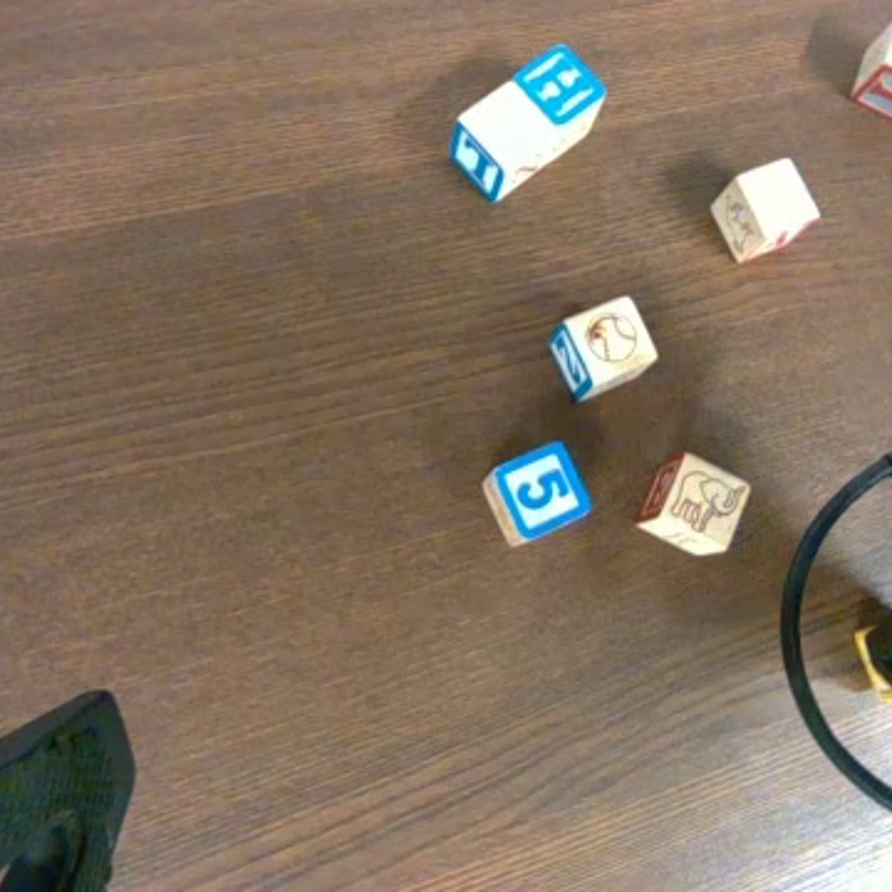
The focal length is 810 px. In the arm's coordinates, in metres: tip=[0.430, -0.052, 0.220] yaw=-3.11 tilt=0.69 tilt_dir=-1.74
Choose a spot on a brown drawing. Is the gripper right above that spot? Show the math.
Brown drawing: at (692, 504)
Going straight down, the gripper lands at: (428, 658)
Error right in the image ≈ 0.100 m
Error up in the image ≈ 0.061 m
Image right, in the arm's axes = (cos(yaw), sin(yaw)) = (cos(-3.11), sin(-3.11)) = (-1.000, -0.032)
Image up, in the arm's axes = (-sin(yaw), cos(yaw)) = (0.032, -1.000)
Move = error right × image right + error up × image up = 0.100 × (-1.000, -0.032) + 0.061 × (0.032, -1.000) = (-0.098, -0.064) m
Goal = tip + move = (0.430, -0.052) + (-0.098, -0.064) = (0.332, -0.116) m
Length of the move = √((-0.098)² + (-0.064)²) = 0.117 m
Lined up (within 0.02 m)? 0.117 ≥ 0.02, so no
